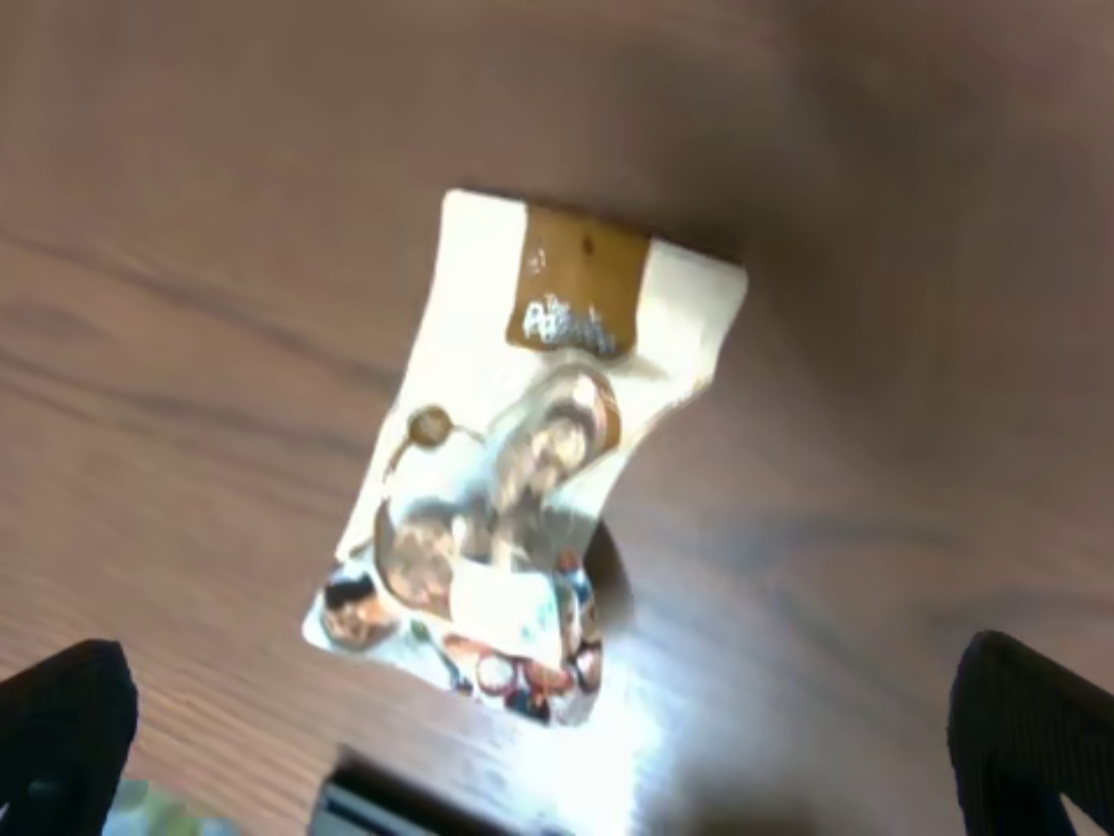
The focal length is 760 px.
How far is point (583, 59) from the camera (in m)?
0.371
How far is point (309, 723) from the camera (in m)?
0.389
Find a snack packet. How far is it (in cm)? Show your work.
Position in the image: (579, 316)
Edges: (447, 687), (602, 223)
Size in pixels = sqrt((602 - 447)^2 + (687 - 223)^2) = 489 px
Physical size: about 21.9 cm
Distance = focal length * physical size / size in pixels = 760 * 21.9 / 489 = 34.0 cm
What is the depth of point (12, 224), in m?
0.459
